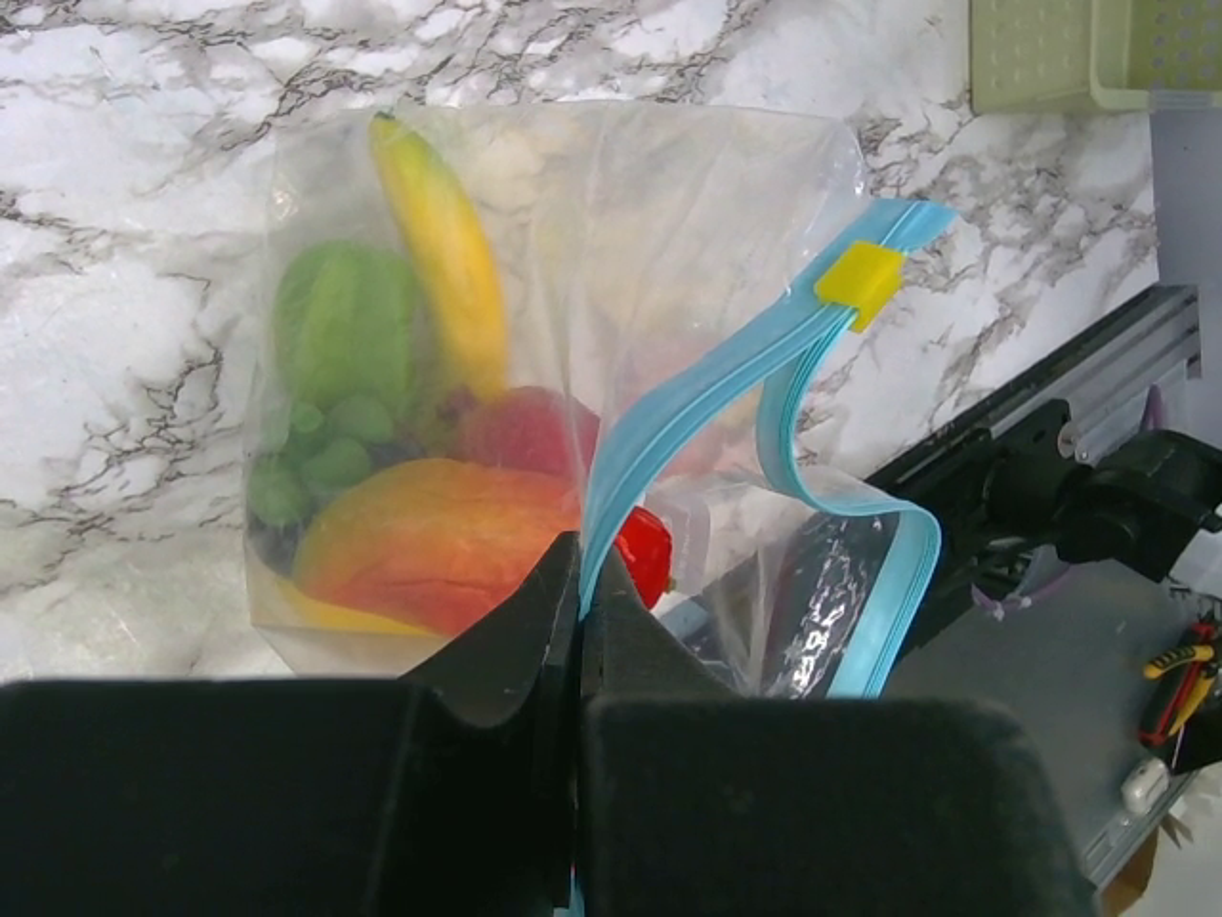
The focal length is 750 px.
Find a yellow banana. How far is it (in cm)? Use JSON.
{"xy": [434, 211], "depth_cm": 31.2}
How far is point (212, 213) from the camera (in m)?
0.287
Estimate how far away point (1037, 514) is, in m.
0.515
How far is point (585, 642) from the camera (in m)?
0.095
